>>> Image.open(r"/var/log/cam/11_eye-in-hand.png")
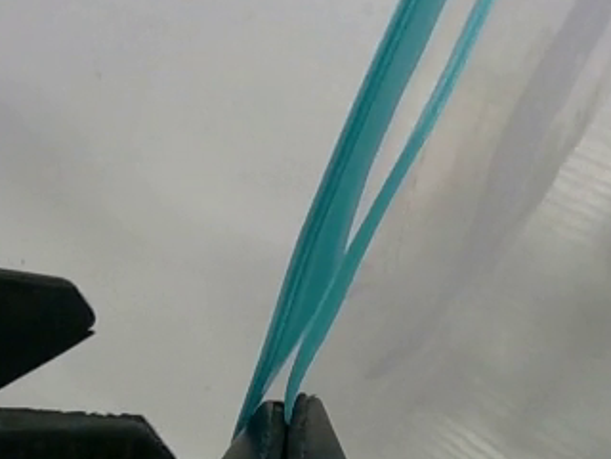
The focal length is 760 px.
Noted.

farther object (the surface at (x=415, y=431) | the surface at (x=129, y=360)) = surface at (x=129, y=360)
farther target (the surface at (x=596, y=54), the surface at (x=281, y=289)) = surface at (x=281, y=289)
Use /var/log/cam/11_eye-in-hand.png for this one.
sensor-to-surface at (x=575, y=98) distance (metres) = 0.27
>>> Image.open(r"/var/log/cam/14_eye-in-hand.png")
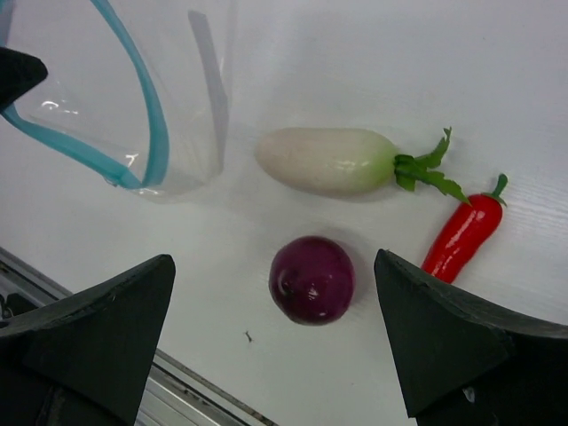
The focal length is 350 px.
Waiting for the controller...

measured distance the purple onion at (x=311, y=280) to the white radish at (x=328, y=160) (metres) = 0.10
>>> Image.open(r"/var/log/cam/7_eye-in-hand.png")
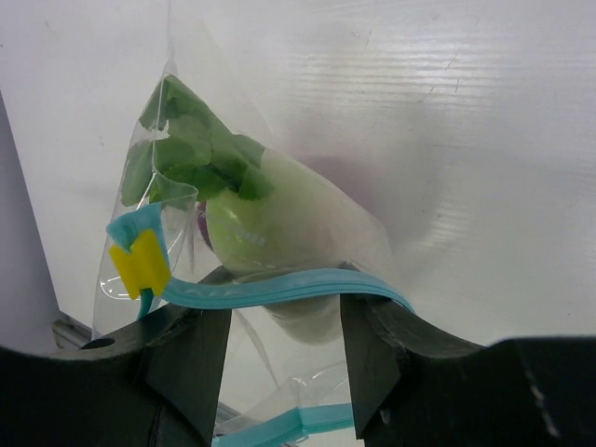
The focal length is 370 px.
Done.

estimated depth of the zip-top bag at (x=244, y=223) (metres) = 0.13
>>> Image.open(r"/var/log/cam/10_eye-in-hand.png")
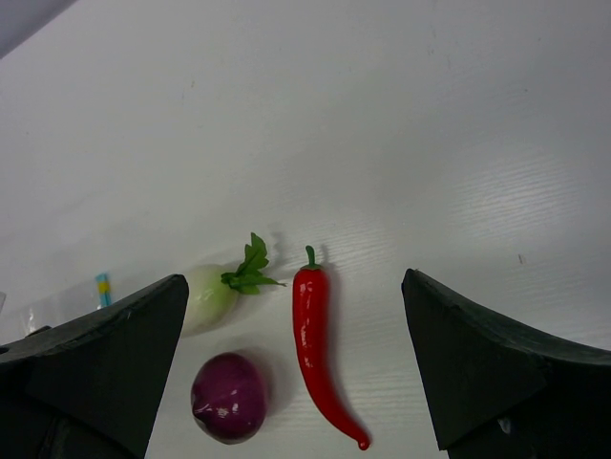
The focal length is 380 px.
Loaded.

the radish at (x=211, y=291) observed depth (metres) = 0.34
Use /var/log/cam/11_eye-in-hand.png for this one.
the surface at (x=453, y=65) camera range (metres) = 0.30
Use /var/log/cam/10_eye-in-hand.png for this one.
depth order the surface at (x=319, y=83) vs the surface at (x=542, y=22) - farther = surface at (x=319, y=83)
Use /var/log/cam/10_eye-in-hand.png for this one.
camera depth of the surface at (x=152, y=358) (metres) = 0.12
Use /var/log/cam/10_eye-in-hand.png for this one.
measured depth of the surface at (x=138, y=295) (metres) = 0.12
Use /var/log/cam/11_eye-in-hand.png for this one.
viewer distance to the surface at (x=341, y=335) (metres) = 0.31
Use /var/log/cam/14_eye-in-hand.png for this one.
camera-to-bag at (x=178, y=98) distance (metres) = 0.41
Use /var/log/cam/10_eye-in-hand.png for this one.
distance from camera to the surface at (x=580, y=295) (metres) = 0.27
